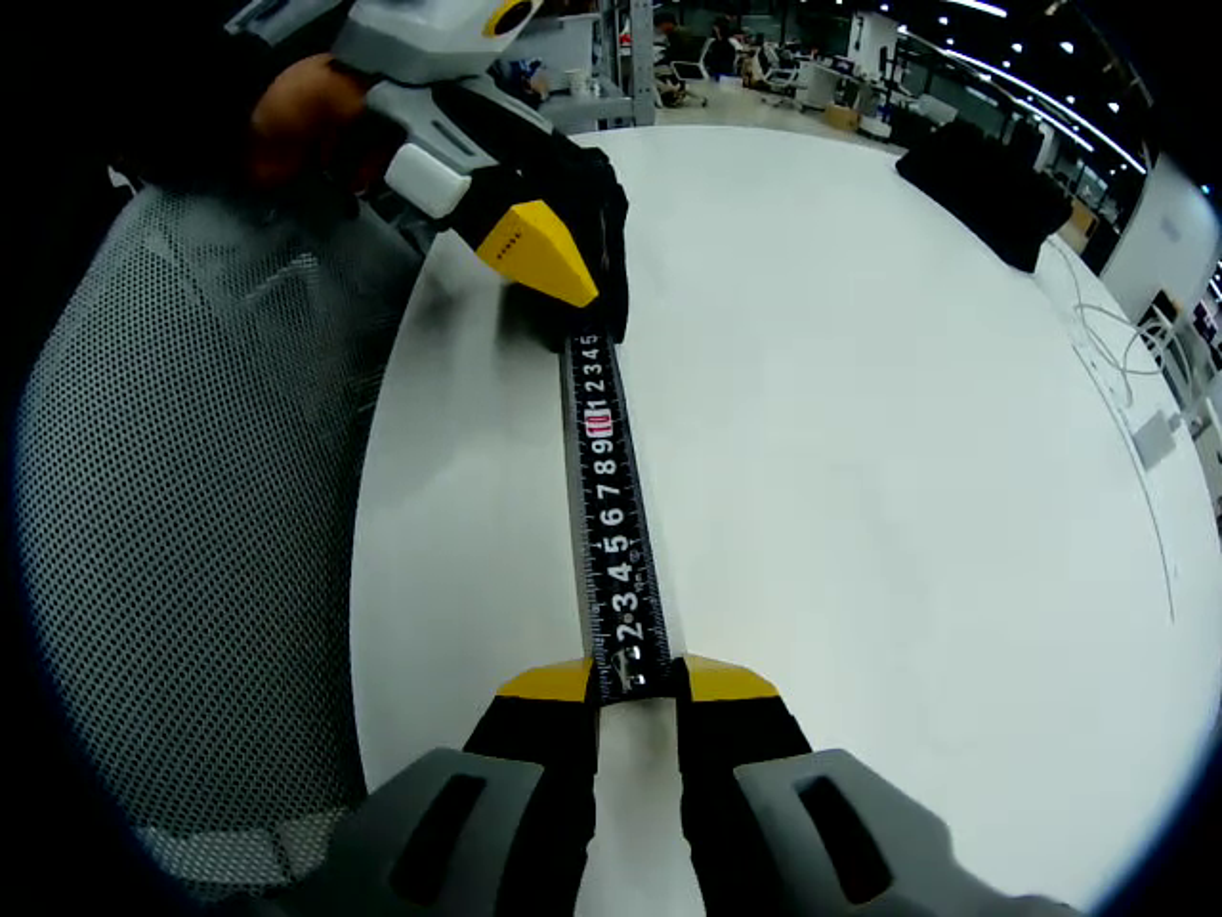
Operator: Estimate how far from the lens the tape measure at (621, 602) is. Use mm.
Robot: 122 mm
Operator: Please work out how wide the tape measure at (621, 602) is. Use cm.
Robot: 2.4 cm
